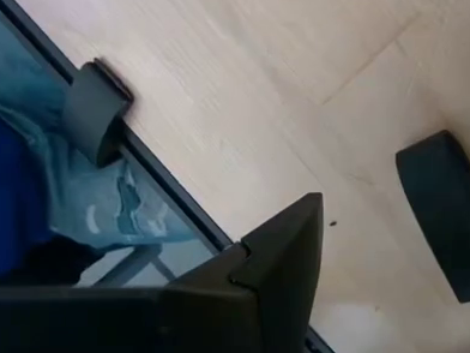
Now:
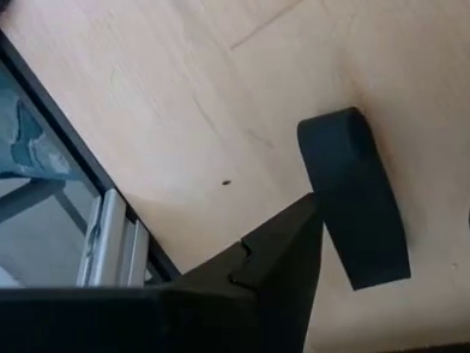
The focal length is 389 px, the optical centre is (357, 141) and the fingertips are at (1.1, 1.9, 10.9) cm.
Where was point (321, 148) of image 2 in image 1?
[420, 172]
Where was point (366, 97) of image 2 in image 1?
[452, 120]
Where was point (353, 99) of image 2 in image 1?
[440, 124]
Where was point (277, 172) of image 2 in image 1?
[381, 206]
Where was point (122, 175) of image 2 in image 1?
[236, 231]
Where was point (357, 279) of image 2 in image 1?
[463, 292]
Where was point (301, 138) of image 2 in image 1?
[400, 168]
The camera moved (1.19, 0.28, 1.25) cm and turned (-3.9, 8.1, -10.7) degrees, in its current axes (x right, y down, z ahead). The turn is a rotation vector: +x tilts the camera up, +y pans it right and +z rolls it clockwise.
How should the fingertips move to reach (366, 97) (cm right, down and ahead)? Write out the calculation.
In image 1: (452, 120)
Lens distortion: small
With the camera's turn undone = (452, 120) rotated by (3.9, -8.1, 10.7) degrees = (401, 107)
Shift in x = 401 − 366 = 35 px
Pixels from centre = 401 − 357 = 44 px
Depth = (focal length × move right − pixels from centre × move ahead) ÷ shift = (389 × 1.19 − 44 × 1.25) ÷ 35 = (462.91 − 55) ÷ 35 = 407.91 ÷ 35 = 11.7 cm
Right of the camera = (x − centre x) × depth ÷ focal length = (366 − 357) × 11.7 ÷ 389 = 0.3 cm
Down from the camera = (y − centre y) × depth ÷ focal length = (97 − 141) × 11.7 ÷ 389 = -1.3 cm
From the fingertips = (right, down, depth) − fingertips = (0.3, -1.3, 11.7) − (1.1, 1.9, 10.9) = (-0.8, -3.2, 0.8) cm
If I closed now, would that point be between the fingertips? no
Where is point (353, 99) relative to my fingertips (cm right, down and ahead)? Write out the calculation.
In image 1: (440, 124)
Lens distortion: small
With the camera's turn undone = (440, 124) rotated by (3.9, -8.1, 10.7) degrees = (388, 108)
Shift in x = 388 − 353 = 35 px
Pixels from centre = 388 − 357 = 31 px
Depth = (focal length × move right − pixels from centre × move ahead) ÷ shift = (389 × 1.19 − 31 × 1.25) ÷ 35 = (462.91 − 38.75) ÷ 35 = 424.16 ÷ 35 = 12.1 cm
Right of the camera = (x − centre x) × depth ÷ focal length = (353 − 357) × 12.1 ÷ 389 = -0.1 cm
Down from the camera = (y − centre y) × depth ÷ focal length = (99 − 141) × 12.1 ÷ 389 = -1.3 cm
From the fingertips = (right, down, depth) − fingertips = (-0.1, -1.3, 12.1) − (1.1, 1.9, 10.9) = (-1.2, -3.2, 1.2) cm
If I closed now, would that point be between the fingertips? no
